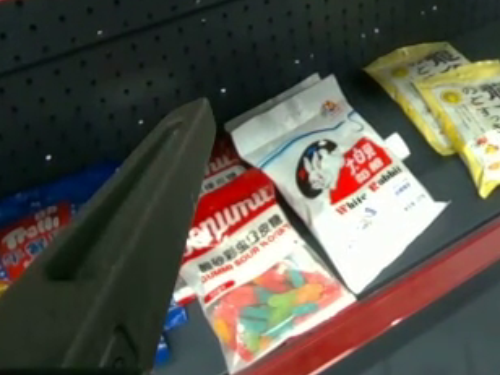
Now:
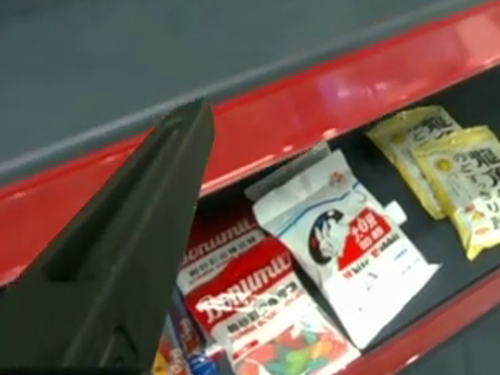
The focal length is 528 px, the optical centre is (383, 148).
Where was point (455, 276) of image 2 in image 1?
[465, 215]
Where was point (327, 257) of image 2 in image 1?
[317, 189]
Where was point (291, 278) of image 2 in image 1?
[275, 211]
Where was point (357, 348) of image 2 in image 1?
[352, 292]
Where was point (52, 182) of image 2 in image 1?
out of view
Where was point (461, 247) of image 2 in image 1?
[473, 184]
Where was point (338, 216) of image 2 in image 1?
[331, 147]
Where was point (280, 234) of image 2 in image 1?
[263, 165]
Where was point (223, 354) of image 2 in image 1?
[194, 298]
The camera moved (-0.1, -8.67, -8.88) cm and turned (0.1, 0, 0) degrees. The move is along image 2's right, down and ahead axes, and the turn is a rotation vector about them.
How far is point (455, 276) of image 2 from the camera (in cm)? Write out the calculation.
Same point in image 1: (465, 215)
Lens distortion: small
With the camera's turn undone = (465, 215) rotated by (-0.1, 0, 0) degrees = (465, 216)
Disparity in y = 216 − 276 = -60 px
Pixels from centre = 216 − 148 = 68 px
Depth = (focal length × move down − pixels from centre × move ahead) ÷ disparity = (528 × (-8.67) − 68 × (-8.88)) ÷ (-60) = (-4577.76 − (-603.84)) ÷ (-60) = -3973.92 ÷ (-60) = 66.2 cm
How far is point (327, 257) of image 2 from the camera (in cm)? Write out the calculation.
Same point in image 1: (317, 189)
Lens distortion: small
With the camera's turn undone = (317, 189) rotated by (-0.1, 0, 0) degrees = (317, 190)
Disparity in y = 190 − 257 = -67 px
Pixels from centre = 190 − 148 = 42 px
Depth = (focal length × move down − pixels from centre × move ahead) ÷ disparity = (528 × (-8.67) − 42 × (-8.88)) ÷ (-67) = (-4577.76 − (-372.96)) ÷ (-67) = -4204.8 ÷ (-67) = 62.8 cm
